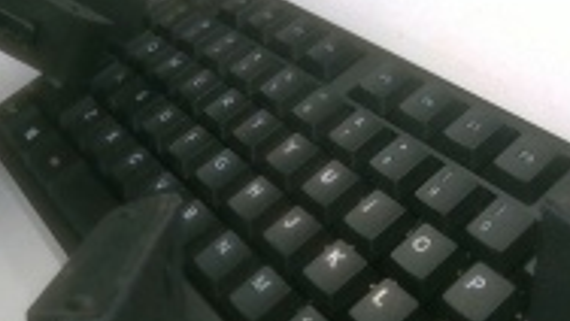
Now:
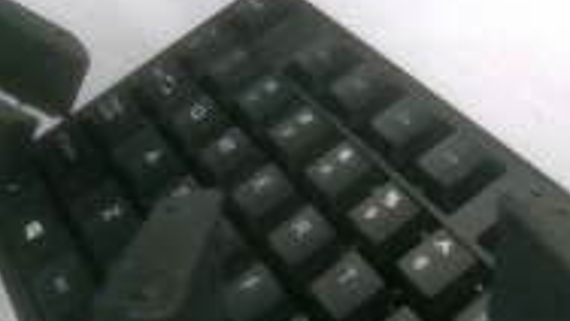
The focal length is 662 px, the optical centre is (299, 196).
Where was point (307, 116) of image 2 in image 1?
[232, 42]
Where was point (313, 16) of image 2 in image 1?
out of view
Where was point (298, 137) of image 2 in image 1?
[226, 55]
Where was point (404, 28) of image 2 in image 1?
out of view
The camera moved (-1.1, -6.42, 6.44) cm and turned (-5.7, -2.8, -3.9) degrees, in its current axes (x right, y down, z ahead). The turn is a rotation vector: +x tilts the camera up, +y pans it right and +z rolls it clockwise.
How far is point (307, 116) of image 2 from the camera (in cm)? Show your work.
Match in image 1: (232, 42)
Lens distortion: small
Without the rotation = (232, 42) rotated by (5.7, 2.8, 3.9) degrees = (276, -32)
Parallax in y = -32 − 116 = -148 px
Pixels from centre = -32 − 196 = -228 px
Depth = (focal length × move down − pixels from centre × move ahead) ÷ parallax = (662 × (-6.42) − (-228) × 6.44) ÷ (-148) = (-4250.04 − (-1468.32)) ÷ (-148) = -2781.72 ÷ (-148) = 18.8 cm
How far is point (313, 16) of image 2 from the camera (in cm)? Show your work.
Match in image 1: out of view, so can't triangulate
Estimated depth ≈ 21.5 cm
